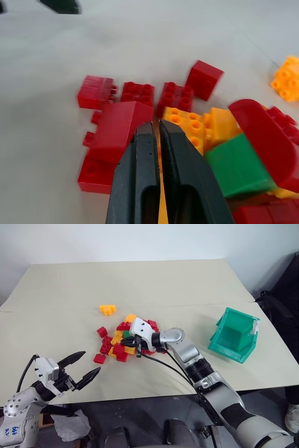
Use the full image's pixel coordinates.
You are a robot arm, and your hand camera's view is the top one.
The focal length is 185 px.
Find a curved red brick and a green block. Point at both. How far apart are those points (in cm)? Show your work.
Curved red brick: pixel (263, 135), depth ≈ 11.0 cm
Green block: pixel (238, 168), depth ≈ 11.6 cm
Offset across the image ≈ 2.5 cm
Depth offset = 11.6 - 11.0 = 0.6 cm
Total distance = sqrt(offset across the image^2 + depth offset^2) = sqrt(2.5^2 + 0.6^2) = 2.6 cm
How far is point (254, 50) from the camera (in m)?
0.278
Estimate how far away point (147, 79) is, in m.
0.213
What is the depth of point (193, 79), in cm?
19.6
